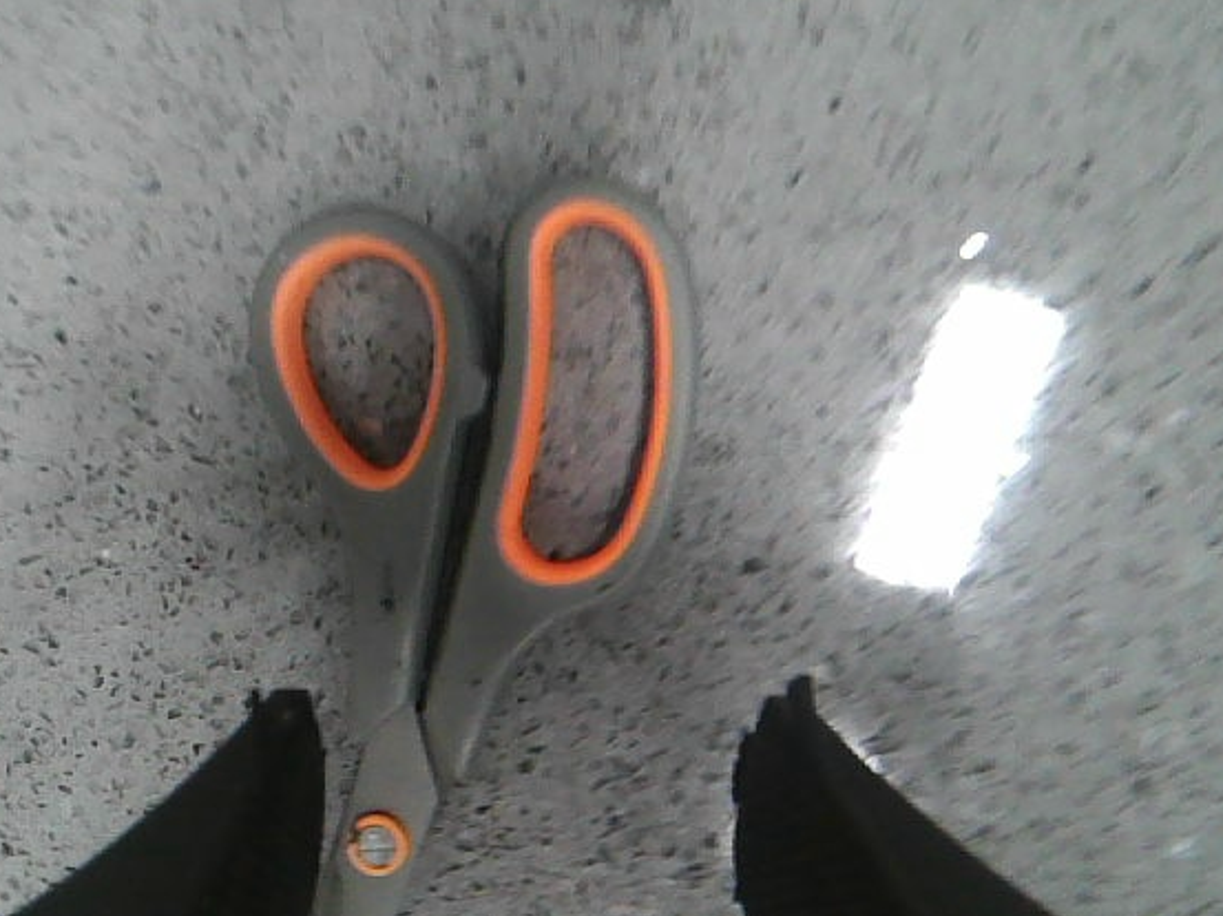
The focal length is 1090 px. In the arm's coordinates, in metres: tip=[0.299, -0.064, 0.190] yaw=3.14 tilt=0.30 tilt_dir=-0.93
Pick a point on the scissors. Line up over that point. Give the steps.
Scissors: pixel (492, 441)
Spot straight below the gripper: (596, 615)
Gap right in the picture ≈ -0.020 m
Gap up in the picture ≈ 0.028 m
Picture right, in the arm's axes = (cos(yaw), sin(yaw)) = (cos(3.14), sin(3.14)) = (-1.000, 0.002)
Picture up, in the arm's axes = (-sin(yaw), cos(yaw)) = (-0.002, -1.000)
Move = gap right · picture right + gap up · picture up = -0.020 · (-1.000, 0.002) + 0.028 · (-0.002, -1.000) = (0.020, -0.028) m
New position = tip + move = (0.299, -0.064) + (0.020, -0.028) = (0.319, -0.092) m
Length of the move = √(0.020² + (-0.028)²) = 0.034 m
Lined up before moving (within 0.02 m)? 0.034 ≥ 0.02, so no
